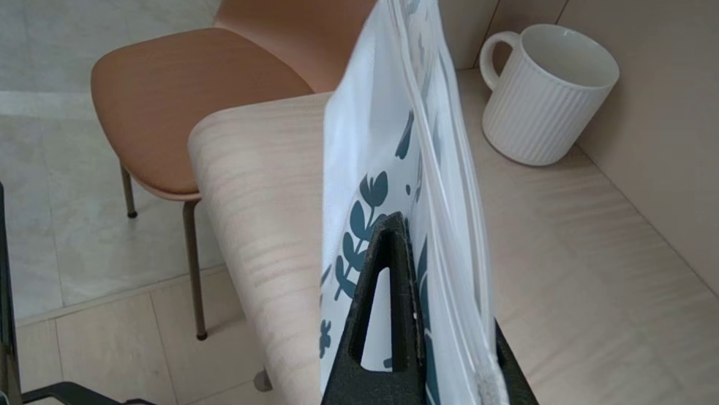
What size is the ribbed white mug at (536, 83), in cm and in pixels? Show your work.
Physical size ≈ 12.3 cm
Edge pixels: (494, 148), (572, 29)
Apparent size = √((572 − 494)² + (148 − 29)²) = 142 px
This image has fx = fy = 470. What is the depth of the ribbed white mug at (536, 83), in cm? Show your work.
Depth = focal length × physical size / apparent size = 470 × 12.3 / 142 = 40.7 cm
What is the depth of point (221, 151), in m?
0.400
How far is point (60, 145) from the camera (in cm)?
134.5
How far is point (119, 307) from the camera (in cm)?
108.8
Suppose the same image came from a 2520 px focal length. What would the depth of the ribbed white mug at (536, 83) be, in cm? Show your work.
Depth = focal length × physical size / apparent size = 2520 × 12.3 / 142 = 218.3 cm
